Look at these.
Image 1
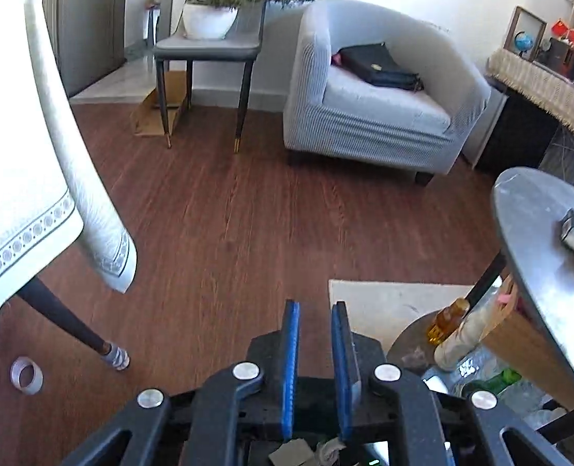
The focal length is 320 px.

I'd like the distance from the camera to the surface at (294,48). Maybe 134.0 centimetres.
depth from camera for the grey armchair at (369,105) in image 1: The depth is 96.4 centimetres.
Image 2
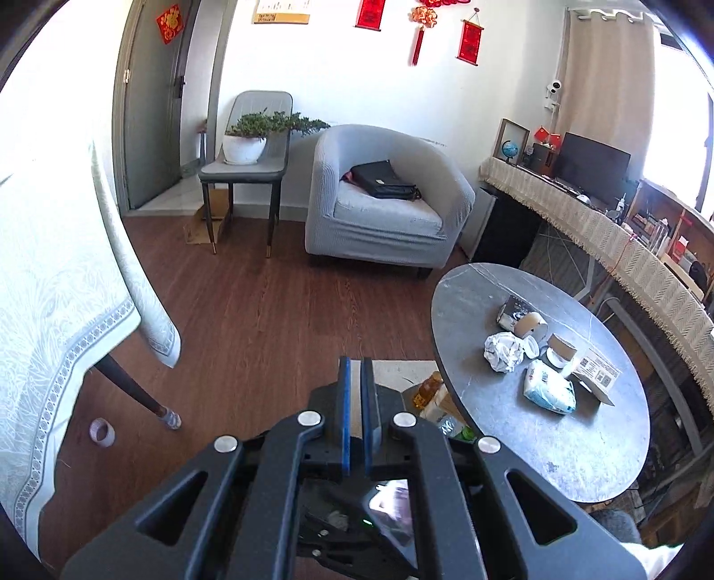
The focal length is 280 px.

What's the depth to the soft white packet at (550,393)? I'd say 23.5 centimetres.
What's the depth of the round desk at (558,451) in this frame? About 19.4 centimetres.
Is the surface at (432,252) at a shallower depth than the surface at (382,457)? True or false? false
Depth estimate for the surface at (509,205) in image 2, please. Around 144.1 centimetres.
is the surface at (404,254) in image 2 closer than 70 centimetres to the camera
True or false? false
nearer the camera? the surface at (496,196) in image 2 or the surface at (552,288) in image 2 The surface at (552,288) in image 2, it seems.
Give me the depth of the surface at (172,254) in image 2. Approximately 119.9 centimetres.
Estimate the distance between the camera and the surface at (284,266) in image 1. Roughly 86.8 centimetres from the viewpoint.
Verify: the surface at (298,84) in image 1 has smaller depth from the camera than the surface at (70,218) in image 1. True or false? false
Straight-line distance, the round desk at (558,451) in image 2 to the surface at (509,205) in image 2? approx 162.2 centimetres
